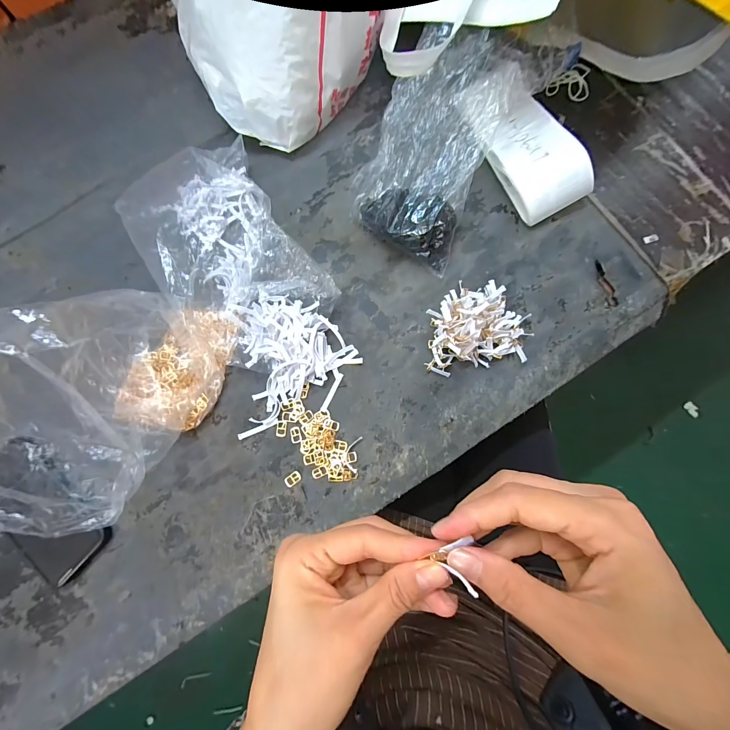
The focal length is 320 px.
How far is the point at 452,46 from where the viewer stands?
1.156 feet

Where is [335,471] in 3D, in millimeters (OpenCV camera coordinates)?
(-34, 122, 363)

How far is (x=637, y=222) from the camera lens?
1.253 ft

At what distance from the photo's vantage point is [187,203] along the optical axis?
416mm

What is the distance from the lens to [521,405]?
368 millimetres

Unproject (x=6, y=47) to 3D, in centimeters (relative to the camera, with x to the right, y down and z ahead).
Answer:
(-54.0, -47.8, 48.0)

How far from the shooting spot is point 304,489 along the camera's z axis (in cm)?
36.3

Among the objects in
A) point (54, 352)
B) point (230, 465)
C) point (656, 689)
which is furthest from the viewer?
point (230, 465)

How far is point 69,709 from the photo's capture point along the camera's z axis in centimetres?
33.3

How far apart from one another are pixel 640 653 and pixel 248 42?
59.2 cm

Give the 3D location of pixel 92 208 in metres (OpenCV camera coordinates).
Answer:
(-0.367, -0.210, 0.428)

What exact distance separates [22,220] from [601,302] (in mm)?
762

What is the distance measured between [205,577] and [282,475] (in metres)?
0.140

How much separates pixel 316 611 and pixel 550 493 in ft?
0.412

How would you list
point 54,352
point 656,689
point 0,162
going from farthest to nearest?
point 0,162 → point 54,352 → point 656,689

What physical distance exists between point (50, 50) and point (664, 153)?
88.5cm

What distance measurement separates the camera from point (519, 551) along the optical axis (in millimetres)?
177

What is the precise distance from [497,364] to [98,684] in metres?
0.559

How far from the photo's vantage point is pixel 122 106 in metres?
0.470

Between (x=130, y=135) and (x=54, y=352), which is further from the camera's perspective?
(x=130, y=135)

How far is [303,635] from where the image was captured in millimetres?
150

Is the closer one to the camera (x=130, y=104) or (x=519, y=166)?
(x=519, y=166)

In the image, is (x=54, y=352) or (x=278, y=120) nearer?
(x=54, y=352)
